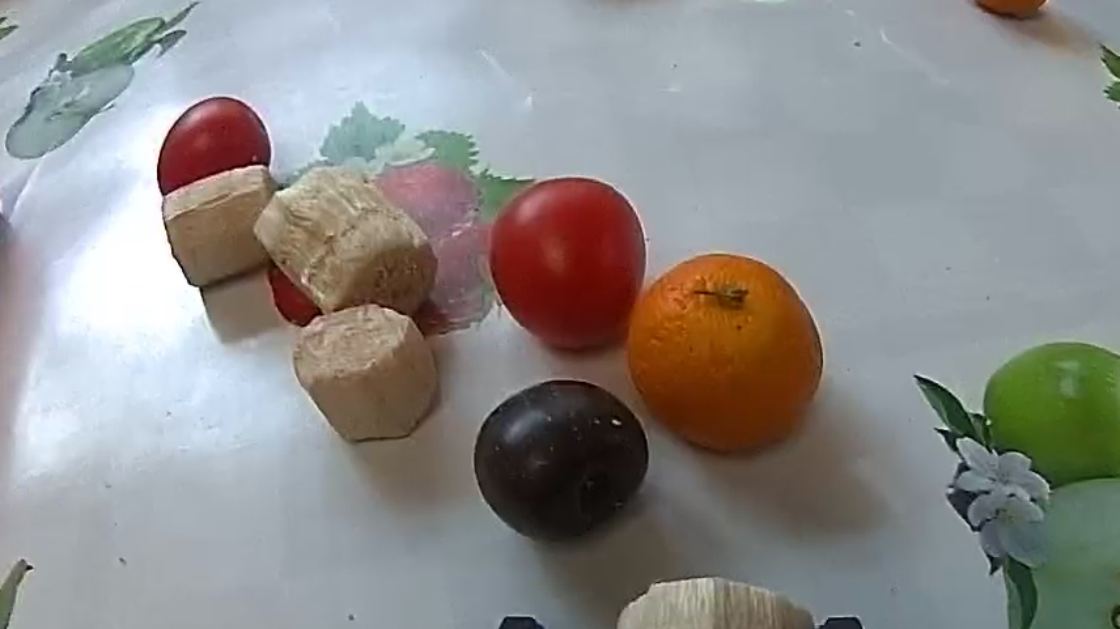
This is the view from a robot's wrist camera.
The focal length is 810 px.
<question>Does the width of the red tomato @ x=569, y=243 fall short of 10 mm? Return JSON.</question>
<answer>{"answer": false}</answer>
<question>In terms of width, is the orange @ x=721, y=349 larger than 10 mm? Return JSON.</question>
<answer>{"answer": true}</answer>
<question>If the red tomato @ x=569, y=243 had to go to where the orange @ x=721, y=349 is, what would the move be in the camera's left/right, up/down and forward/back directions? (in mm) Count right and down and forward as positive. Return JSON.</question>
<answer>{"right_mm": 27, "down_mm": 22, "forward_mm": -15}</answer>
